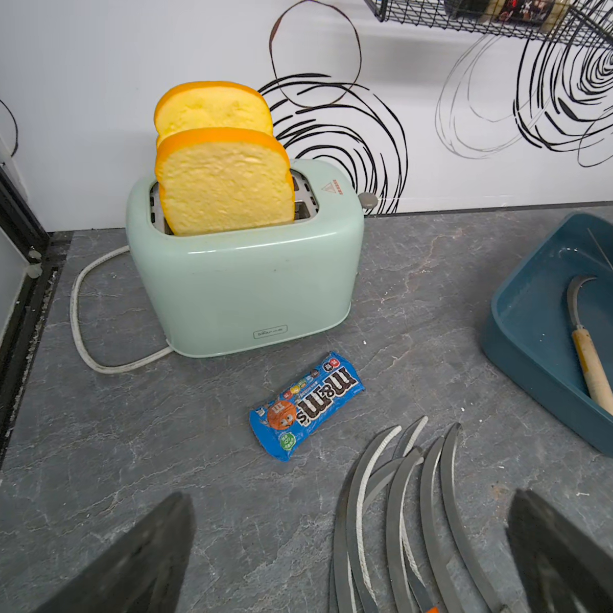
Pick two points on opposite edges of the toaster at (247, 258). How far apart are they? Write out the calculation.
Real size ≈ 20.6 cm
Edges: (138, 271), (361, 245)
Size in the image = √((361 - 138)² + (271 - 245)²) = 225 px
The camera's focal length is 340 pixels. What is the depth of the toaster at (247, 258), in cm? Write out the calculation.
Distance = focal length · real size / size in the image = 340 · 20.6 / 225 = 31.1 cm
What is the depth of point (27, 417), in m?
0.34
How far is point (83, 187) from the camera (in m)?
0.48
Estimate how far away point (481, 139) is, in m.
0.59
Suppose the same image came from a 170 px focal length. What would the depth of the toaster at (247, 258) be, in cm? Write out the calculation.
Distance = focal length · real size / size in the image = 170 · 20.6 / 225 = 15.6 cm
